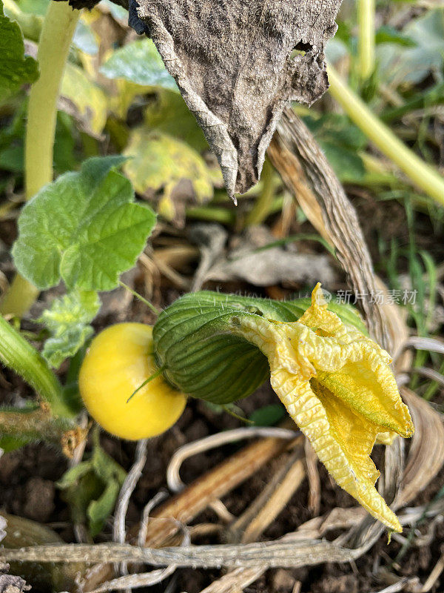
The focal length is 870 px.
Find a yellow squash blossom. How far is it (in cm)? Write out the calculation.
Location: (335, 395)
Edge pixels: (295, 322), (399, 531)
Apparent span = √((399 - 295)² + (531 - 322)²) = 233 px
Actual span ≈ 7.6 cm
Depth = focal length × actual span / apparent span = 870 × 7.6 / 233 = 28.4 cm
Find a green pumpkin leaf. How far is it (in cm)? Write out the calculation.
Location: (82, 229)
Edge pixels: (23, 275), (132, 190)
Apparent span = √((132 - 23)² + (275 - 190)²) = 138 px
Actual span ≈ 5.9 cm
Depth = focal length × actual span / apparent span = 870 × 5.9 / 138 = 37.2 cm
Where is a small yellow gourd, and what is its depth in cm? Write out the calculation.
Location: (121, 379)
Edge pixels: (103, 330), (151, 436)
Apparent span = √((151 - 103)² + (436 - 330)²) = 116 px
Actual span ≈ 4.7 cm
Depth = focal length × actual span / apparent span = 870 × 4.7 / 116 = 35.2 cm
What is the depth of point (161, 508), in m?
0.406
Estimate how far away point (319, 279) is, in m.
0.507
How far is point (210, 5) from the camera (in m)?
0.293
